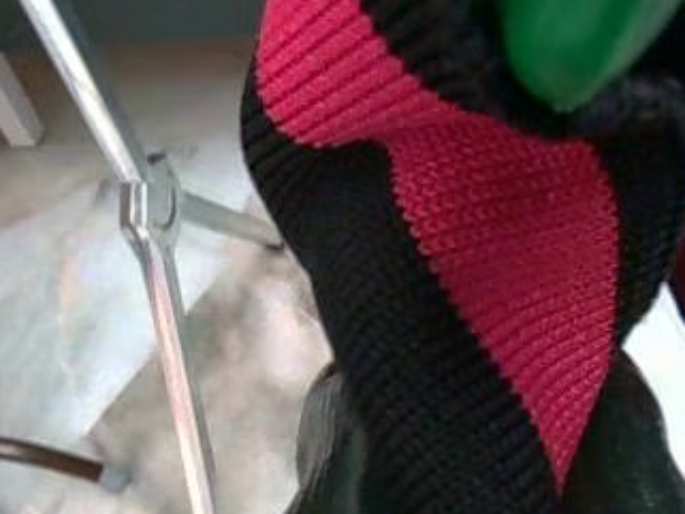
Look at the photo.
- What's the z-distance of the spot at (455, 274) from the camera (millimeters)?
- The spot at (455, 274) sits about 58 mm away.
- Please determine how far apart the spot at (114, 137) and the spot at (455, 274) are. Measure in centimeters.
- I get 59 cm.
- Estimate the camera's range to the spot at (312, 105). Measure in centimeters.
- Depth: 6 cm.
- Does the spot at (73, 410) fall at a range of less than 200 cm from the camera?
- Yep
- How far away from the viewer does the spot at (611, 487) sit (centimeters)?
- About 6 cm from the camera.
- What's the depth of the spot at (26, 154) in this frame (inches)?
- Approximately 48 in.
